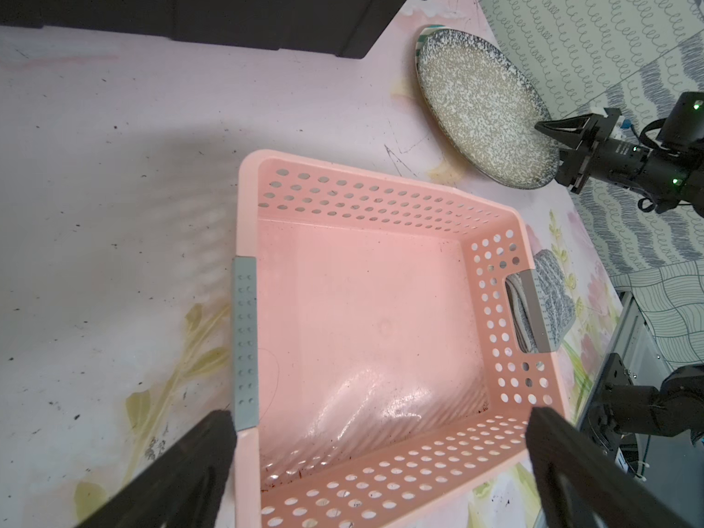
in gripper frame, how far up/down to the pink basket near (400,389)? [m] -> Shift 0.149 m down.
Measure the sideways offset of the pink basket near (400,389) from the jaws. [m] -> 0.018 m to the right, roughly.
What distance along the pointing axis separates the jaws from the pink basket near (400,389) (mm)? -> About 141 mm, forward only.
